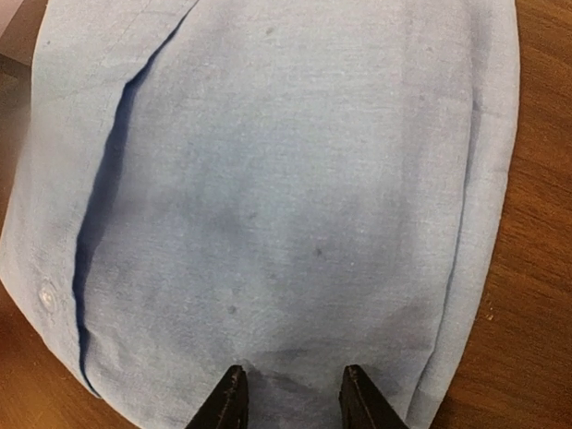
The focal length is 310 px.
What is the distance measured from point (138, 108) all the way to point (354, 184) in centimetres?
9.9

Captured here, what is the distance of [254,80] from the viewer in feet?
0.353

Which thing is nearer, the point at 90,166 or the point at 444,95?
the point at 444,95

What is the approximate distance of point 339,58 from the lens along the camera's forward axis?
99 millimetres

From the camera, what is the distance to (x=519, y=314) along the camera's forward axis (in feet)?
0.268

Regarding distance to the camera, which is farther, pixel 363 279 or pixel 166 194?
pixel 166 194

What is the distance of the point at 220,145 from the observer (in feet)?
0.359

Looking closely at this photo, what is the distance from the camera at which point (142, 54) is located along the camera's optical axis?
12.4 cm

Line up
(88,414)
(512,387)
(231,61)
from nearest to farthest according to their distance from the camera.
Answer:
1. (512,387)
2. (231,61)
3. (88,414)

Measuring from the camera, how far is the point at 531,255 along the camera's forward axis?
8.3 cm

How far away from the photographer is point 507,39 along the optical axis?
0.090 meters

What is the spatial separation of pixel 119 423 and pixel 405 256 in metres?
0.161

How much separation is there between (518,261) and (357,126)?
72 mm

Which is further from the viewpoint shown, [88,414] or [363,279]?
[88,414]

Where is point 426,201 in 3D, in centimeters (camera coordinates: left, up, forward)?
(-4.3, 0.4, 8.9)

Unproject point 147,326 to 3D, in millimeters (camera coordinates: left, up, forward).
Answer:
(55, -44, 111)

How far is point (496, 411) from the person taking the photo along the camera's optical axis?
77mm

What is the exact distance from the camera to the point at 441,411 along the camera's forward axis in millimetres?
84

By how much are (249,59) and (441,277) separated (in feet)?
0.333

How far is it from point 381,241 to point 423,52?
0.223ft

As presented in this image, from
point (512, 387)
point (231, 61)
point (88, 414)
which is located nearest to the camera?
point (512, 387)

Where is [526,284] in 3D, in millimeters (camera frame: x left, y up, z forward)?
(-81, -24, 83)
